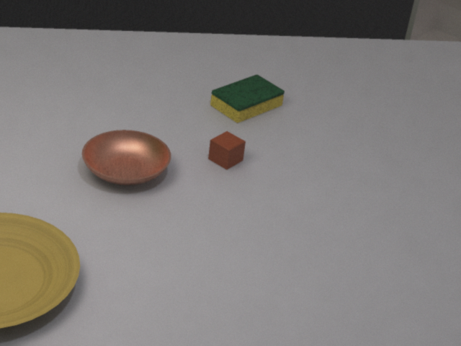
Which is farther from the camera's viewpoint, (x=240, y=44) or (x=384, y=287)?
(x=240, y=44)

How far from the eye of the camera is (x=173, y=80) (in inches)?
50.95

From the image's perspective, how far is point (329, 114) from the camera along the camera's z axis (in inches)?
49.53

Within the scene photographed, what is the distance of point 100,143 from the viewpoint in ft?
3.62

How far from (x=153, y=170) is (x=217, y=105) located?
189 millimetres

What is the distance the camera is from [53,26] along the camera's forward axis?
310.8 cm

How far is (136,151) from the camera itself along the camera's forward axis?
3.658ft

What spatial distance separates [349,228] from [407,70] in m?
0.46

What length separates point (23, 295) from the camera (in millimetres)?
883

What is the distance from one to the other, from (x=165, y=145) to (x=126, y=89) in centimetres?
19.3

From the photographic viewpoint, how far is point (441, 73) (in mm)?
1408

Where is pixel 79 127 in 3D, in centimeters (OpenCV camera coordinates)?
(-20.5, -6.1, 116.0)

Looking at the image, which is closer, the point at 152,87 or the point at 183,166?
the point at 183,166

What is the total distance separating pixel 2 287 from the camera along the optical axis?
89.0 cm

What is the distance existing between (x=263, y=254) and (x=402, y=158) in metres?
0.30

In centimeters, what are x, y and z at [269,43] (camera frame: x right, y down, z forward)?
(6.6, -21.7, 143.1)

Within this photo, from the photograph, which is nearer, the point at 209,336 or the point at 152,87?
the point at 209,336
